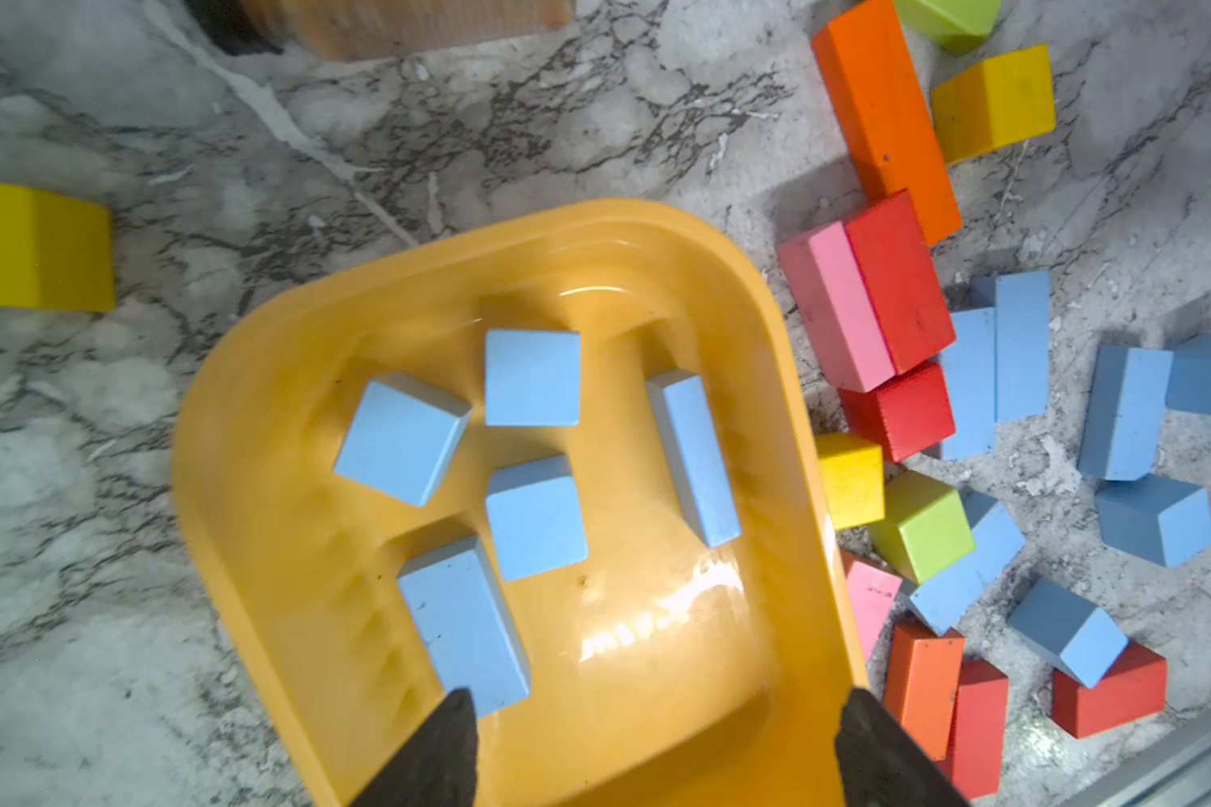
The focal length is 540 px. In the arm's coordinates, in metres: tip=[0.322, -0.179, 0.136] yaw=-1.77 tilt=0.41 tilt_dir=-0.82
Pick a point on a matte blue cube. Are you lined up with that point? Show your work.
Matte blue cube: at (410, 418)
Going straight down, the gripper lands at: (584, 530)
Gap right in the image ≈ -0.052 m
Gap up in the image ≈ 0.037 m
Image right, in the arm's axes = (cos(yaw), sin(yaw)) = (cos(-1.77), sin(-1.77)) = (-0.198, -0.980)
Image up, in the arm's axes = (-sin(yaw), cos(yaw)) = (0.980, -0.198)
Move = gap right × image right + gap up × image up = -0.052 × (-0.198, -0.980) + 0.037 × (0.980, -0.198) = (0.047, 0.044) m
Target = tip + move = (0.322, -0.179) + (0.047, 0.044) = (0.369, -0.135) m
Length of the move = √(0.047² + 0.044²) = 0.064 m
Lined up (within 0.02 m)? 0.064 ≥ 0.02, so no
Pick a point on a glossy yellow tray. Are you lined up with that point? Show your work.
Glossy yellow tray: at (662, 763)
Going straight down, the gripper lands at: (584, 530)
Gap right in the image ≈ 0.035 m
Gap up in the image ≈ -0.113 m
Image right, in the arm's axes = (cos(yaw), sin(yaw)) = (cos(-1.77), sin(-1.77)) = (-0.198, -0.980)
Image up, in the arm's axes = (-sin(yaw), cos(yaw)) = (0.980, -0.198)
Move = gap right × image right + gap up × image up = 0.035 × (-0.198, -0.980) + (-0.113) × (0.980, -0.198) = (-0.118, -0.012) m
Target = tip + move = (0.322, -0.179) + (-0.118, -0.012) = (0.204, -0.191) m
Length of the move = √((-0.118)² + (-0.012)²) = 0.119 m
Lined up (within 0.02 m)? 0.119 ≥ 0.02, so no
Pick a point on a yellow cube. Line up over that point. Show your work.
Yellow cube: at (18, 257)
Going straight down, the gripper lands at: (584, 530)
Gap right in the image ≈ -0.146 m
Gap up in the image ≈ 0.082 m
Image right, in the arm's axes = (cos(yaw), sin(yaw)) = (cos(-1.77), sin(-1.77)) = (-0.198, -0.980)
Image up, in the arm's axes = (-sin(yaw), cos(yaw)) = (0.980, -0.198)
Move = gap right × image right + gap up × image up = -0.146 × (-0.198, -0.980) + 0.082 × (0.980, -0.198) = (0.109, 0.127) m
Target = tip + move = (0.322, -0.179) + (0.109, 0.127) = (0.431, -0.052) m
Length of the move = √(0.109² + 0.127²) = 0.167 m
Lined up already (within 0.02 m)? 0.167 ≥ 0.02, so no
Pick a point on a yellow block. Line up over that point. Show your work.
Yellow block: at (995, 107)
Going straight down, the gripper lands at: (584, 530)
Gap right in the image ≈ 0.153 m
Gap up in the image ≈ 0.137 m
Image right, in the arm's axes = (cos(yaw), sin(yaw)) = (cos(-1.77), sin(-1.77)) = (-0.198, -0.980)
Image up, in the arm's axes = (-sin(yaw), cos(yaw)) = (0.980, -0.198)
Move = gap right × image right + gap up × image up = 0.153 × (-0.198, -0.980) + 0.137 × (0.980, -0.198) = (0.104, -0.177) m
Target = tip + move = (0.322, -0.179) + (0.104, -0.177) = (0.426, -0.356) m
Length of the move = √(0.104² + (-0.177)²) = 0.205 m
Lined up already (within 0.02 m)? 0.205 ≥ 0.02, so no
